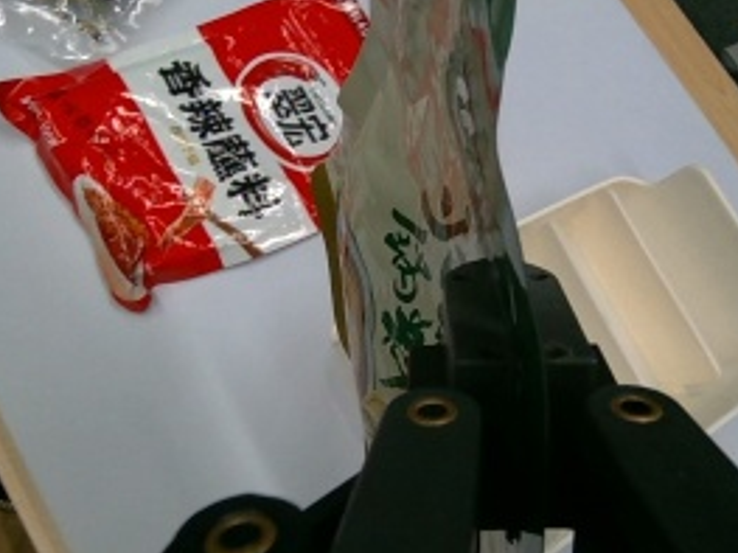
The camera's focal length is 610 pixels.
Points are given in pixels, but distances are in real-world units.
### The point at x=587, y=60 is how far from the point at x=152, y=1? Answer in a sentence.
From the point at x=152, y=1 to the point at x=587, y=60 it is 12.2 inches.

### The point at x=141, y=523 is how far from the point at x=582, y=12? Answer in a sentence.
From the point at x=582, y=12 to the point at x=141, y=523 it is 18.2 inches.

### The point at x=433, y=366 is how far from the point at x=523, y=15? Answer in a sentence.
From the point at x=523, y=15 to the point at x=433, y=366 it is 17.2 inches.

